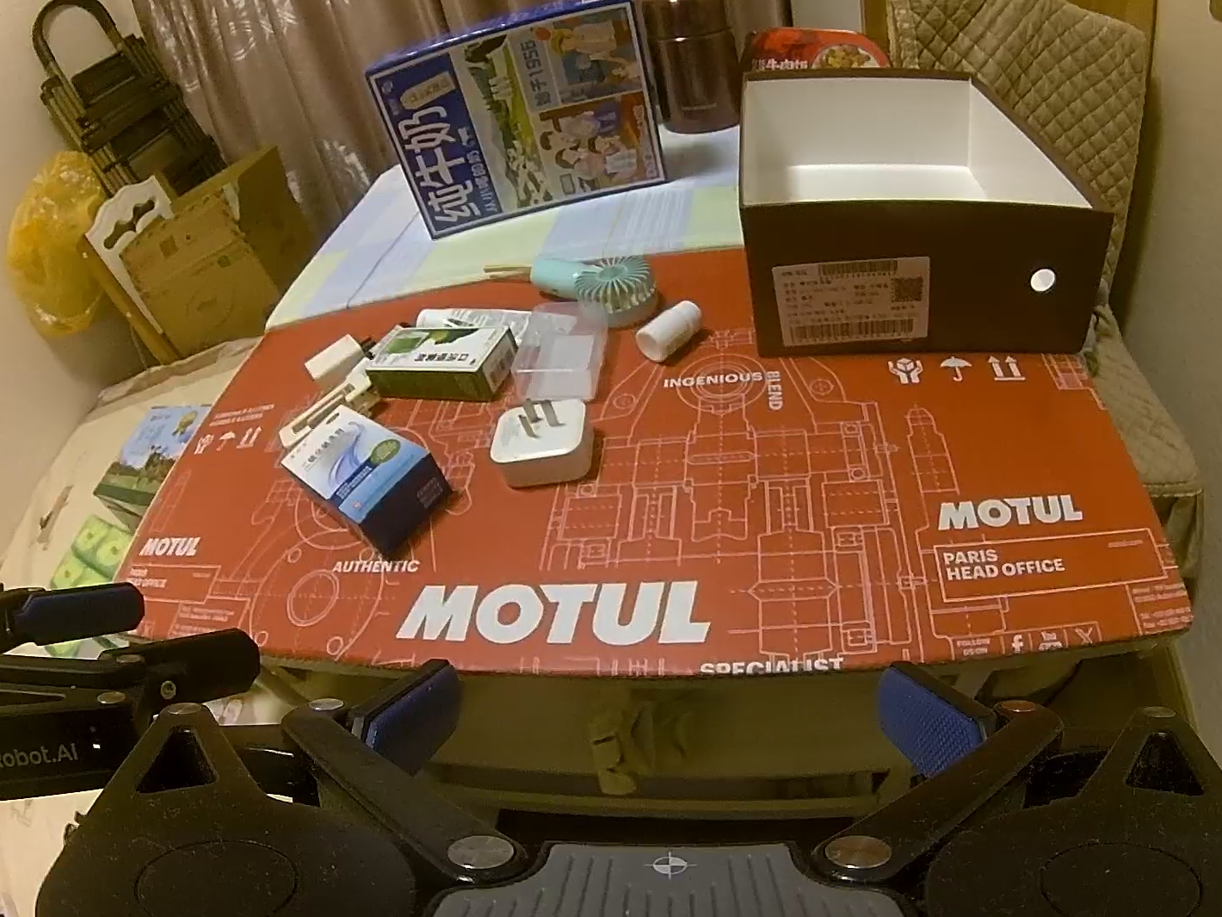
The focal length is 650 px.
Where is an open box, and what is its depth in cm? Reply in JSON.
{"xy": [921, 296], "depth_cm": 37.7}
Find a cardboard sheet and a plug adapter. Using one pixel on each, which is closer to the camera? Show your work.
Cardboard sheet: at (843, 520), depth ≈ 34.2 cm
Plug adapter: at (542, 444), depth ≈ 37.9 cm
Depths: 34.2 < 37.9
Answer: cardboard sheet
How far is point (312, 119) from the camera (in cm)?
146.9
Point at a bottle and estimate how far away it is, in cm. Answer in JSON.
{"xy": [669, 331], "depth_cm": 43.8}
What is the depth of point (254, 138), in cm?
148.8
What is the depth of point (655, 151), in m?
0.61
